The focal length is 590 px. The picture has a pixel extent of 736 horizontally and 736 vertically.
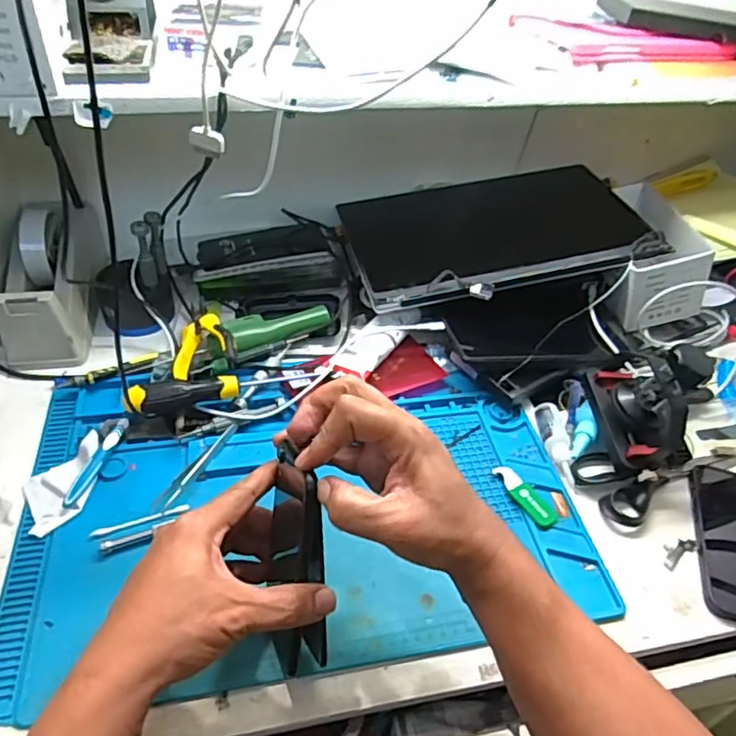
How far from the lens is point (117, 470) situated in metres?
0.541

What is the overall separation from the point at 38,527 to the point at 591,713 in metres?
0.436

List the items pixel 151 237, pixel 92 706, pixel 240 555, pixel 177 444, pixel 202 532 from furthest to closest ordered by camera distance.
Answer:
pixel 151 237 > pixel 177 444 > pixel 240 555 > pixel 202 532 > pixel 92 706

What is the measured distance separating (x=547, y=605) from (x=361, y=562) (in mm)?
178

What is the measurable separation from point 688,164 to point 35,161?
0.906 metres

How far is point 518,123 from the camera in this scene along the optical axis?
79.5 centimetres

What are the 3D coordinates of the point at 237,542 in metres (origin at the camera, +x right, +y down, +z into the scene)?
(-0.098, 0.131, 0.445)

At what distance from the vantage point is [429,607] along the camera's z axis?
468 mm

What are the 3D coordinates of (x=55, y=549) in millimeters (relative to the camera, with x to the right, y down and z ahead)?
(-254, 148, 483)

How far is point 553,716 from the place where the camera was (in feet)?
1.110

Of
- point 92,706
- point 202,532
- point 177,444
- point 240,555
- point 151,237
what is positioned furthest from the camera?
point 151,237

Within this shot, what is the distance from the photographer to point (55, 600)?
1.494ft

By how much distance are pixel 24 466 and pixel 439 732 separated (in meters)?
0.425

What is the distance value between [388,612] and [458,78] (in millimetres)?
487

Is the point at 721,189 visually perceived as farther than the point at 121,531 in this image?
Yes

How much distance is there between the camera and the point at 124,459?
1.800 feet

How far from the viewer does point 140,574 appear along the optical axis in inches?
14.05

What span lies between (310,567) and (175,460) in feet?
0.757

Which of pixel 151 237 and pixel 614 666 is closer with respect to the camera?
pixel 614 666

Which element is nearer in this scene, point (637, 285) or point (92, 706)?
point (92, 706)

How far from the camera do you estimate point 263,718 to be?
410 millimetres

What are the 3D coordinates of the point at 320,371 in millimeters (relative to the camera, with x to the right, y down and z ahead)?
(-48, 3, 609)

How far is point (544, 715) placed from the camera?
0.343 metres
